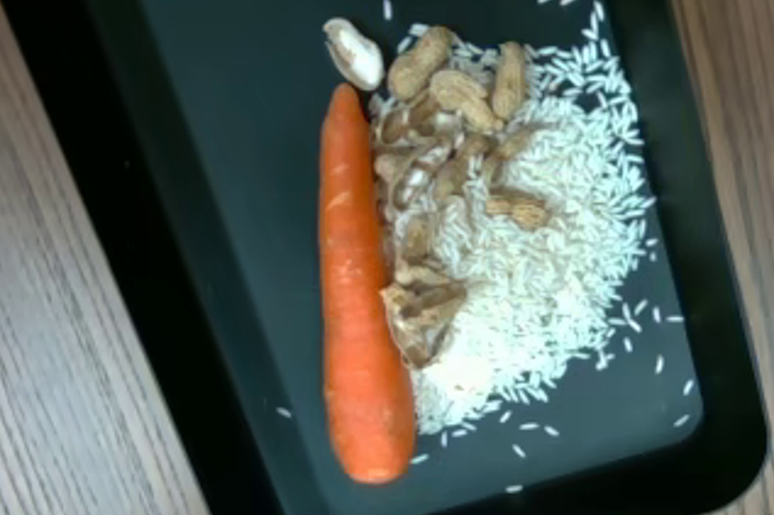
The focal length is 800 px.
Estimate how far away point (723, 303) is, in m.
0.263
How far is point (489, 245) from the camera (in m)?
0.265
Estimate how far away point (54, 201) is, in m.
0.284
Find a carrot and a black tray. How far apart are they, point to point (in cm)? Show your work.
Carrot: at (367, 391), depth ~ 26.8 cm
Black tray: at (150, 74), depth ~ 27.1 cm
Difference in the image plane ~ 13.2 cm
Depth difference = 27.1 - 26.8 = 0.3 cm
Total distance = sqrt(difference in the image plane**2 + depth difference**2) = sqrt(13.2**2 + 0.3**2) = 13.2 cm
